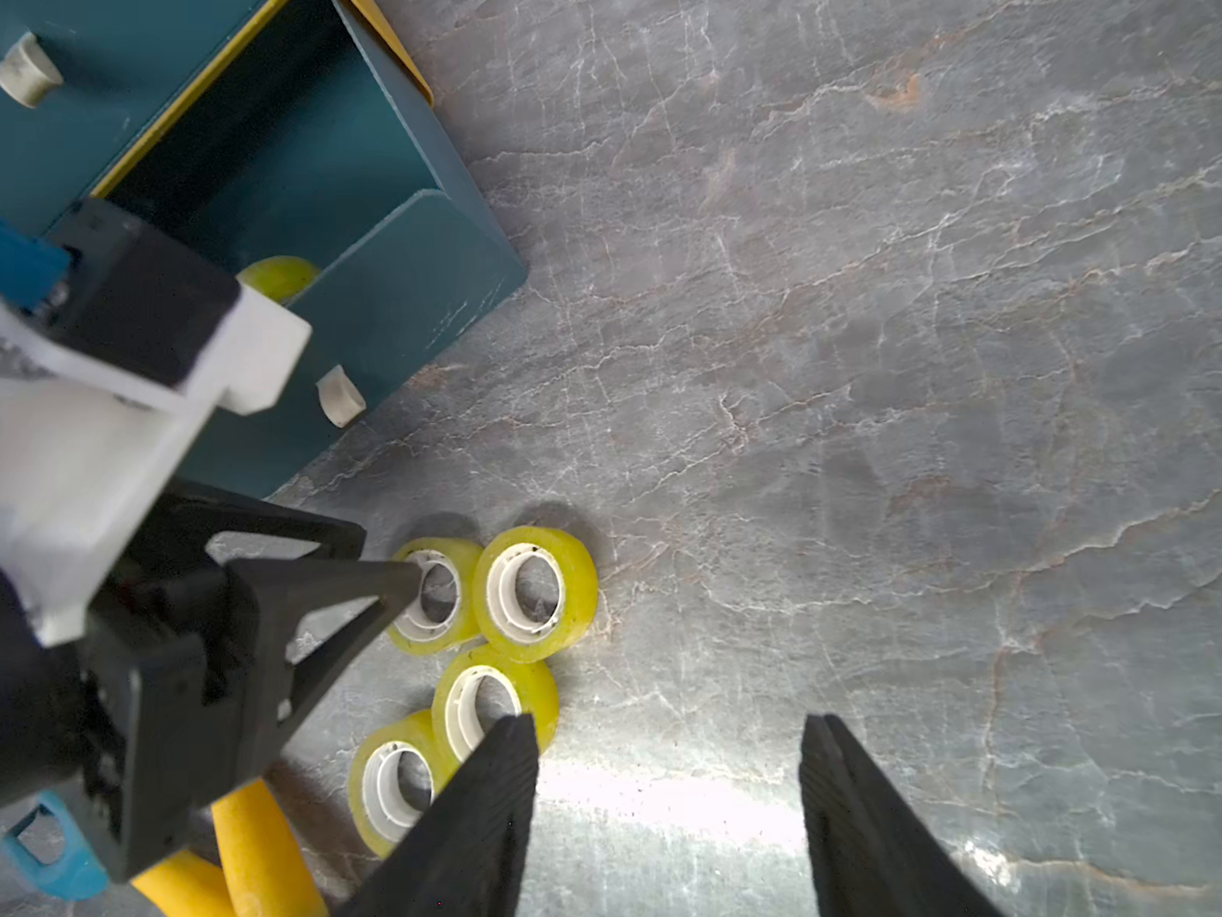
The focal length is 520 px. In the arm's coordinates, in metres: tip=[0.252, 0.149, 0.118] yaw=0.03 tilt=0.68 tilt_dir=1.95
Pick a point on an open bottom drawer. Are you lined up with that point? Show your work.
Open bottom drawer: at (415, 266)
Going straight down, the gripper lands at: (740, 647)
Offset right in the picture ≈ -0.115 m
Offset up in the picture ≈ 0.135 m
Picture right, in the arm's axes = (cos(yaw), sin(yaw)) = (cos(0.03), sin(0.03)) = (1.000, 0.030)
Picture up, in the arm's axes = (-sin(yaw), cos(yaw)) = (-0.030, 1.000)
Move = offset right * picture right + offset up * picture up = -0.115 * (1.000, 0.030) + 0.135 * (-0.030, 1.000) = (-0.119, 0.132) m
Goal = tip + move = (0.252, 0.149) + (-0.119, 0.132) = (0.133, 0.281) m
Length of the move = sqrt((-0.119)^2 + 0.132^2) = 0.178 m
Lined up (within 0.02 m)? 0.178 >= 0.02, so no
